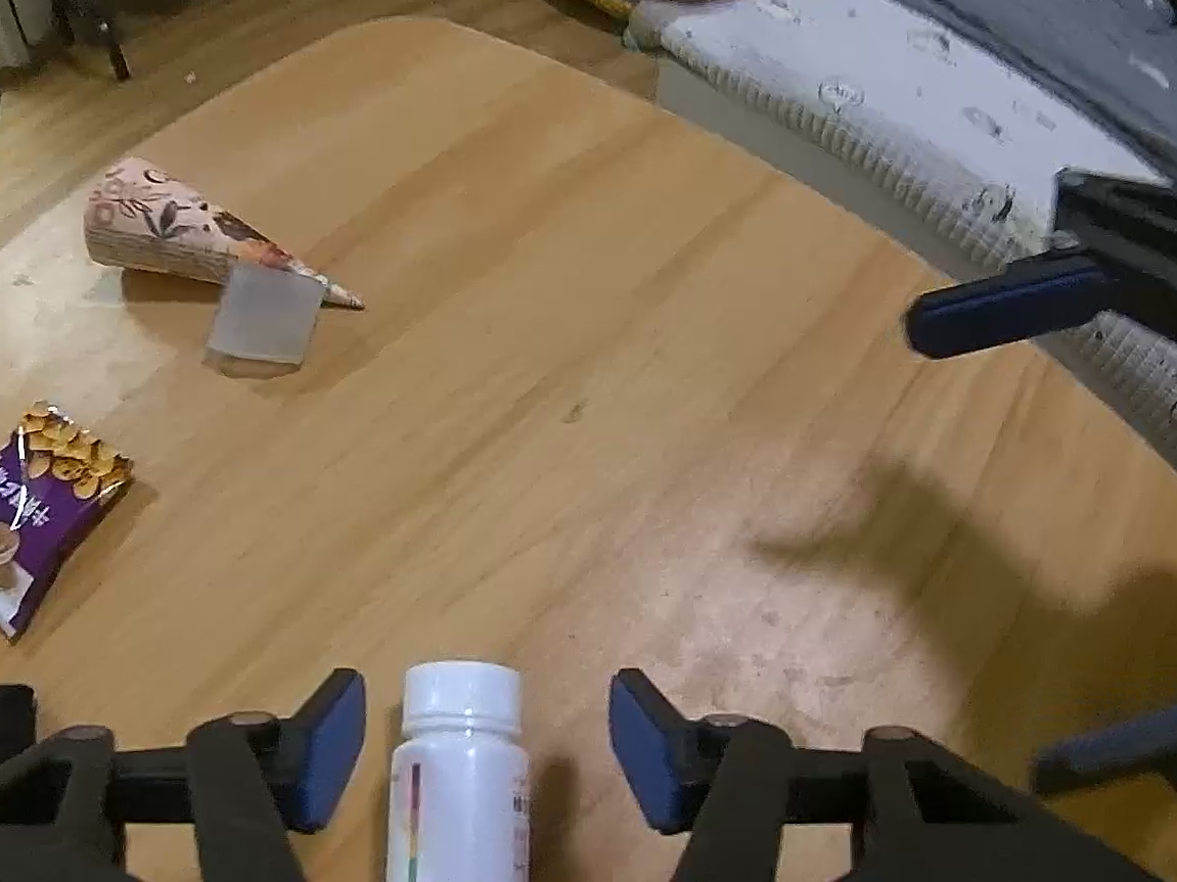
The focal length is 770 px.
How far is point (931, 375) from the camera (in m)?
0.247
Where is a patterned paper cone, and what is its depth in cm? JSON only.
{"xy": [182, 236], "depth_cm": 25.5}
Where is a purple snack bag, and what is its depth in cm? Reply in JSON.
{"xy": [24, 512], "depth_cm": 21.7}
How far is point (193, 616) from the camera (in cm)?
21.5
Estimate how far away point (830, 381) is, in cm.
24.6
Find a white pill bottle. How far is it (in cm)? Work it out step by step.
Location: (463, 773)
Endpoints: (390, 775), (529, 777)
Span in the image = sqrt((529 - 390)**2 + (777 - 775)**2) = 139 px
Physical span ~ 3.2 cm
Depth = focal length * physical span / span in the image = 770 * 3.2 / 139 = 17.7 cm
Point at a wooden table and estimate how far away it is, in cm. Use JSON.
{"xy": [601, 354], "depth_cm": 25.3}
